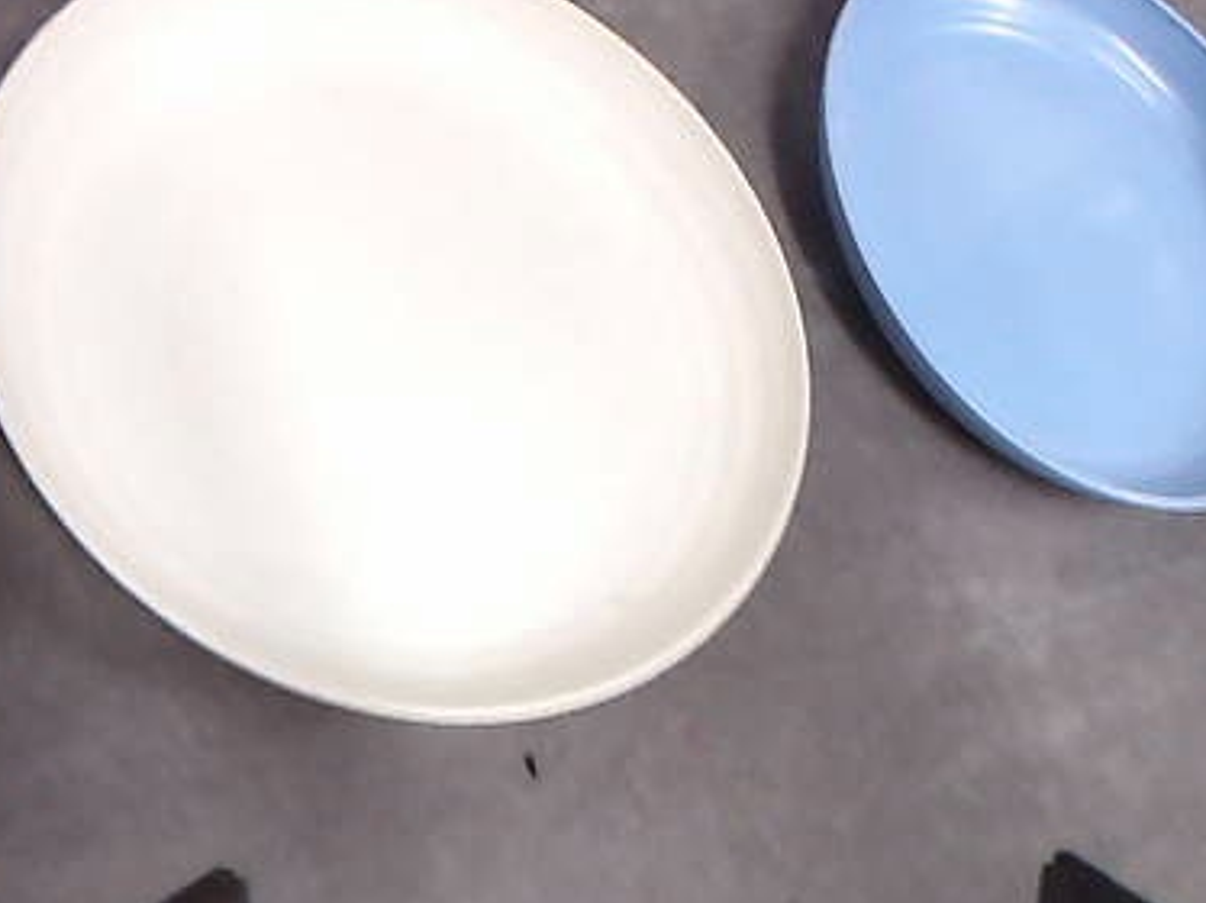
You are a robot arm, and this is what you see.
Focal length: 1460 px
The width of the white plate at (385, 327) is 20 cm.
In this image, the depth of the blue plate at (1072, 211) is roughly 48 cm.
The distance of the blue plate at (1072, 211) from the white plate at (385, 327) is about 24 cm.
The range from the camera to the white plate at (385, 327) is 36 cm.
